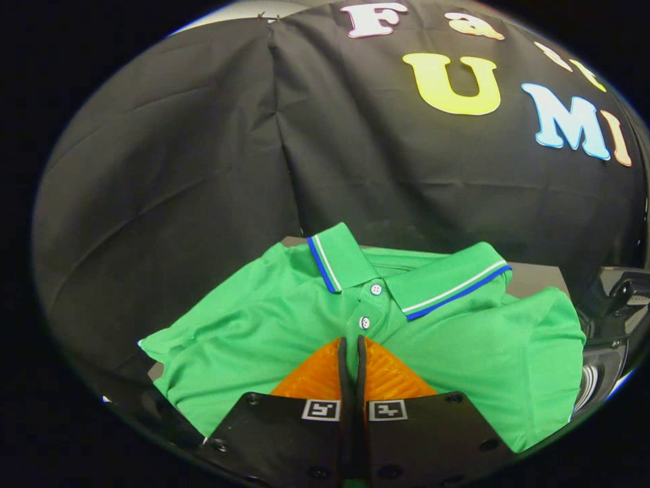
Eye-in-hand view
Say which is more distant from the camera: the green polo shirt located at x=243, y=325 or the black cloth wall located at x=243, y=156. The black cloth wall
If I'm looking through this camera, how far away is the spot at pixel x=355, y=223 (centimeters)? 82.5 centimeters
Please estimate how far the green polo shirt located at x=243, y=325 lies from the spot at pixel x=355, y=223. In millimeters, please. 696 millimeters
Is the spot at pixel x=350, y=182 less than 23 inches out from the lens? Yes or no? No
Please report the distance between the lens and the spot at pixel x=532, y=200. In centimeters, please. 49.2 centimeters
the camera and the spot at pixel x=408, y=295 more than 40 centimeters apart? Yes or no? No
